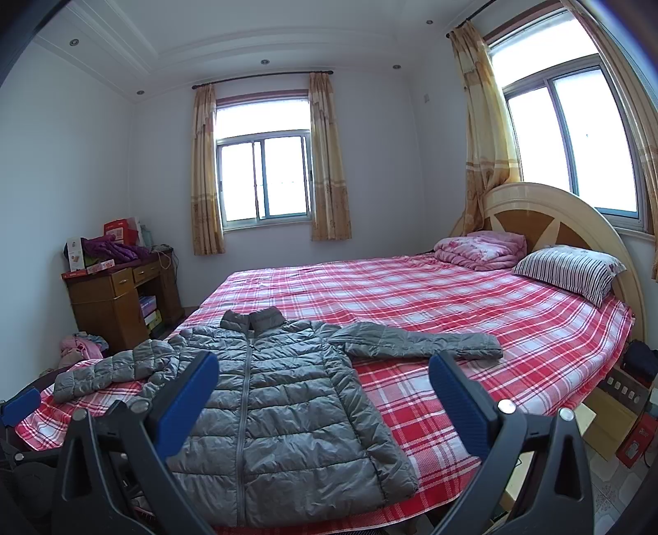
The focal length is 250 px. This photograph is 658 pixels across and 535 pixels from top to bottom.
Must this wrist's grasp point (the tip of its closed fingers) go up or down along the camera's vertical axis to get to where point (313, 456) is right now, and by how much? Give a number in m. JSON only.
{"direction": "down", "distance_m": 0.205}

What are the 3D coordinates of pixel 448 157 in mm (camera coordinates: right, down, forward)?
(1185, -1138, 1926)

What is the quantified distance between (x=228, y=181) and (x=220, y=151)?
36.8 centimetres

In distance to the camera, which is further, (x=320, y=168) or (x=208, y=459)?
(x=320, y=168)

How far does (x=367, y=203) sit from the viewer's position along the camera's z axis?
2.482 meters

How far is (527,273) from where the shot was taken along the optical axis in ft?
3.070

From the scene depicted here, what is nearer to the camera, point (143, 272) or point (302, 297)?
point (302, 297)

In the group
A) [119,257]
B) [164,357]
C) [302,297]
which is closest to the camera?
[164,357]

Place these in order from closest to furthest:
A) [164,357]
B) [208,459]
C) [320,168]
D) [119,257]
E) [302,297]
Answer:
[208,459] < [164,357] < [302,297] < [119,257] < [320,168]

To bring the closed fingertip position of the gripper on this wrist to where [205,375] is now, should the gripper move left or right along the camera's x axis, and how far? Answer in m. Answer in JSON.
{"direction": "left", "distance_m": 0.053}

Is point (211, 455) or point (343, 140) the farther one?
point (343, 140)

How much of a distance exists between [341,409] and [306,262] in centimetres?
223.5

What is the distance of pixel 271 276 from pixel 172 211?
165.2 cm

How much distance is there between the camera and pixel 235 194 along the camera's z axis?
2.419m

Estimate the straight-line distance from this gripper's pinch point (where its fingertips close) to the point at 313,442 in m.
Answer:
0.273

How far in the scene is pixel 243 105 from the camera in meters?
2.185

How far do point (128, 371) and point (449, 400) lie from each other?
2.150ft

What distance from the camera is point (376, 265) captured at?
1.586 m

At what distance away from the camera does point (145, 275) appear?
5.866ft

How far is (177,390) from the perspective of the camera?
8.1 cm

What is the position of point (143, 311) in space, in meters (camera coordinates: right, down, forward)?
(-1.481, 0.259, 1.743)

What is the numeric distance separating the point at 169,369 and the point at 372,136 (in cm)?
269.7

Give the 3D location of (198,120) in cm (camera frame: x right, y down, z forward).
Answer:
(-127.2, -167.8, 203.2)

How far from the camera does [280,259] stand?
8.317 feet

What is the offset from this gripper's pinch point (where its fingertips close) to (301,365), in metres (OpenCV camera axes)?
(-0.041, 0.146, 0.396)

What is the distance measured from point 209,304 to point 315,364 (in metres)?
0.699

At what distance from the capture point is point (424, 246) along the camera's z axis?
2.617 m
